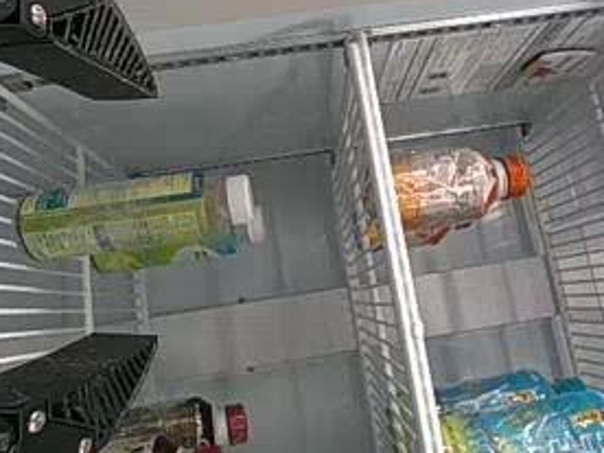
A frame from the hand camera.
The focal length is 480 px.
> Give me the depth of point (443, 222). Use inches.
15.4 inches
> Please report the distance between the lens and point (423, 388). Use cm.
30.6 centimetres
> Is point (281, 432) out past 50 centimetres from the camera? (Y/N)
Y
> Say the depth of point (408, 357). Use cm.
31.0 centimetres
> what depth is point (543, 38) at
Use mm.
423 millimetres
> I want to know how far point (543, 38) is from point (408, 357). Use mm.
323 millimetres
